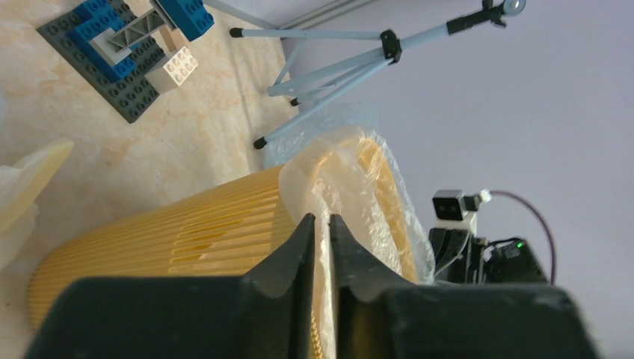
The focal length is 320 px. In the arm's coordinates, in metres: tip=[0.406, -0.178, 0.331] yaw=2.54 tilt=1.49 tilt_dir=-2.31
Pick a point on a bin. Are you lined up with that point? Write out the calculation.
Bin: pixel (210, 235)
Where the gripper would land, going straight down: (5, 290)
Offset right in the picture ≈ 0.025 m
Offset up in the picture ≈ 0.021 m
Picture right, in the arm's axes = (cos(yaw), sin(yaw)) = (cos(2.54), sin(2.54)) = (-0.824, 0.566)
Picture up, in the arm's axes = (-sin(yaw), cos(yaw)) = (-0.566, -0.824)
Move = offset right × picture right + offset up × picture up = 0.025 × (-0.824, 0.566) + 0.021 × (-0.566, -0.824) = (-0.032, -0.003) m
New position = tip + move = (0.406, -0.178) + (-0.032, -0.003) = (0.374, -0.181) m
Distance to move = √((-0.032)² + (-0.003)²) = 0.032 m
Lined up (within 0.02 m)? 0.032 ≥ 0.02, so no
